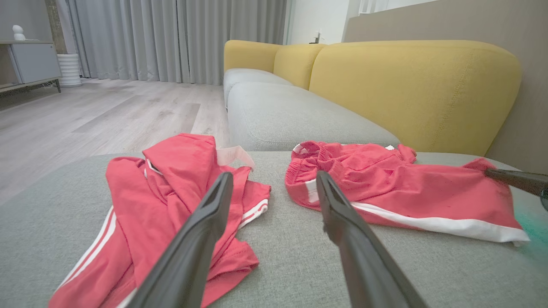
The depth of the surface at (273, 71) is 259.8 cm.
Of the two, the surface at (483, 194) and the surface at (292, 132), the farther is the surface at (292, 132).
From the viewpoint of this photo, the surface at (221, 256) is 17.6 cm away.
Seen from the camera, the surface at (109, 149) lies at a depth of 114.3 cm.
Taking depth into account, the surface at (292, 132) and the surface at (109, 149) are 110.2 cm apart.
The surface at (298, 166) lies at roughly 31.0 cm from the camera.
